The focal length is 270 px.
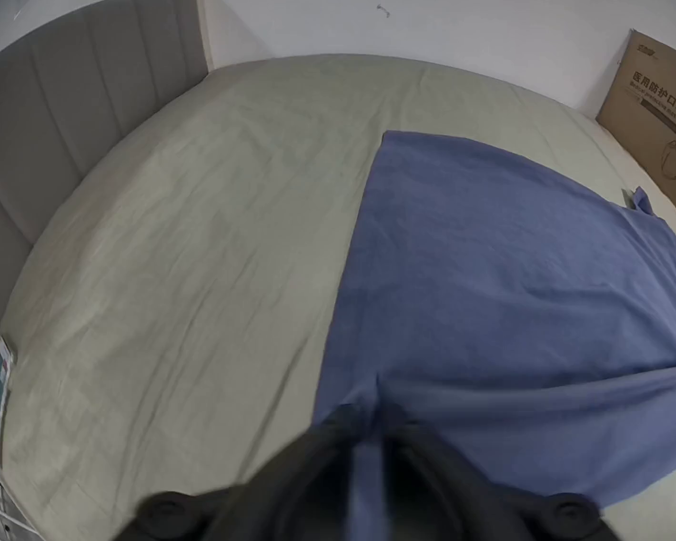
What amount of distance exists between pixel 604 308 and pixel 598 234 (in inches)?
4.69

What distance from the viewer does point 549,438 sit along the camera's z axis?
0.377ft

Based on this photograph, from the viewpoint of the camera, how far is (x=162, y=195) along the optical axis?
273 mm

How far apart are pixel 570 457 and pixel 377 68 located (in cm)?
80.1

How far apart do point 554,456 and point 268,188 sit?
0.328 meters

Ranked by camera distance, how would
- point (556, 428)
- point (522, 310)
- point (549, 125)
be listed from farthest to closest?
1. point (549, 125)
2. point (522, 310)
3. point (556, 428)

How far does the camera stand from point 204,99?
48.8cm

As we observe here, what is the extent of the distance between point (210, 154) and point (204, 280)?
20.8 centimetres

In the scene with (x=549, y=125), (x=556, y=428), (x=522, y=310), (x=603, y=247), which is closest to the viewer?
(x=556, y=428)

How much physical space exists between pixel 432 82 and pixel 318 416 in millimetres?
688

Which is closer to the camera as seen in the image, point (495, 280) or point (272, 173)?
point (495, 280)

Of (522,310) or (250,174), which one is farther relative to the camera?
(250,174)

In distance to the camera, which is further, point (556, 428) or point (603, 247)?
point (603, 247)

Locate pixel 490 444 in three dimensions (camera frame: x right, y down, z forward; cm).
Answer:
(8.9, 10.3, 12.1)

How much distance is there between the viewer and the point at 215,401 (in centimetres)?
14.6

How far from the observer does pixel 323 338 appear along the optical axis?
170 mm

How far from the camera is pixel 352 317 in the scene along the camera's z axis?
0.580 ft

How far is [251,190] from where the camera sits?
0.859ft

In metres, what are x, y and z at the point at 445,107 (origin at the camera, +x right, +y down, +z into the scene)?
(0.186, -0.302, 0.410)

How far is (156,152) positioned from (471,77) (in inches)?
32.25

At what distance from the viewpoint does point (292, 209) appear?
241 mm

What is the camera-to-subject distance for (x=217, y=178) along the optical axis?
11.03 inches

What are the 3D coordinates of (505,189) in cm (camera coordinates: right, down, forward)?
(18.8, -9.7, 26.2)
